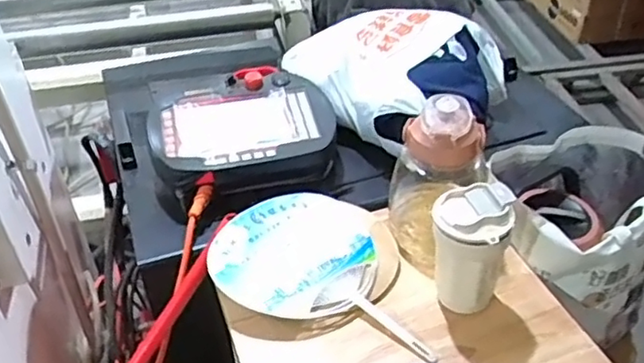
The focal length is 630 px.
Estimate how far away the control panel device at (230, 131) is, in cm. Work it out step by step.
Opposite edges: (147, 139), (335, 139)
Physical size ≈ 29.1 cm
Size in pixels = 335 - 147 = 188 px
Depth = focal length × physical size / size in pixels = 630 × 29.1 / 188 = 97.5 cm
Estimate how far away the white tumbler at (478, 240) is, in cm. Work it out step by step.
Opposite edges: (472, 184), (478, 311)
Physical size ≈ 15.1 cm
Size in pixels = √((478 - 472)² + (311 - 184)²) = 127 px
Depth = focal length × physical size / size in pixels = 630 × 15.1 / 127 = 74.9 cm
